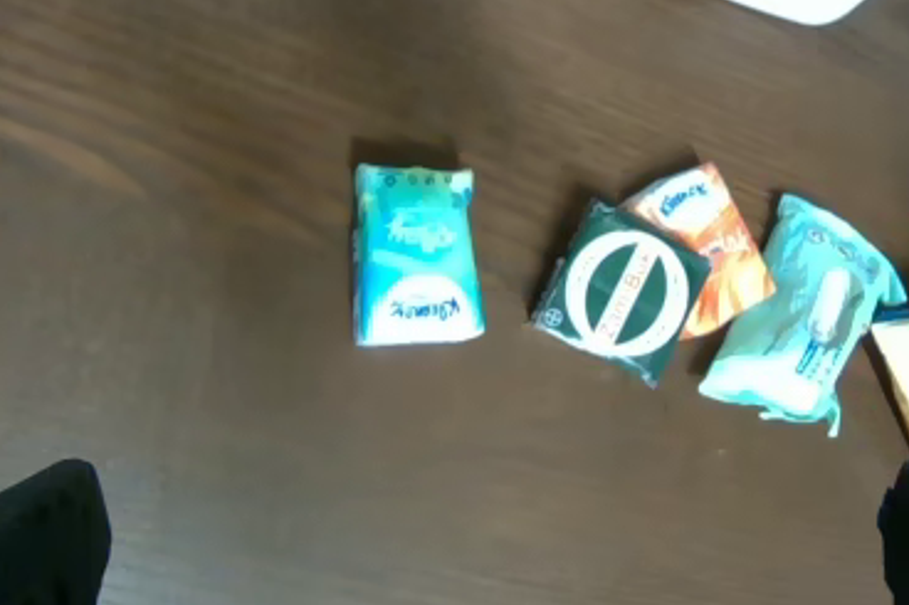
[request] Work out how far the gripper fingertips are from the packet located at (791, 337). Use inches.
[reply] 12.8 inches.
